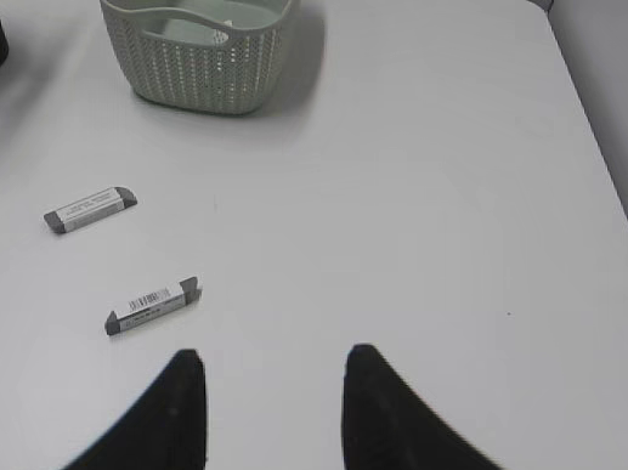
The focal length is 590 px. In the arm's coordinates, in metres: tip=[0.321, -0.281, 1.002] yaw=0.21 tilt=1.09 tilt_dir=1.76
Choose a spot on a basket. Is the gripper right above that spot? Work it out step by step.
Basket: pixel (202, 55)
Spot straight below the gripper: below the image
Error right in the image ≈ -0.044 m
Error up in the image ≈ 0.350 m
Image right, in the arm's axes = (cos(yaw), sin(yaw)) = (cos(0.21), sin(0.21)) = (0.978, 0.208)
Image up, in the arm's axes = (-sin(yaw), cos(yaw)) = (-0.208, 0.978)
Move = error right * image right + error up * image up = -0.044 * (0.978, 0.208) + 0.350 * (-0.208, 0.978) = (-0.116, 0.333) m
Goal = tip + move = (0.321, -0.281) + (-0.116, 0.333) = (0.205, 0.052) m
Distance to move = sqrt((-0.116)^2 + 0.333^2) = 0.353 m
Lined up (within 0.02 m)? 0.353 >= 0.02, so no
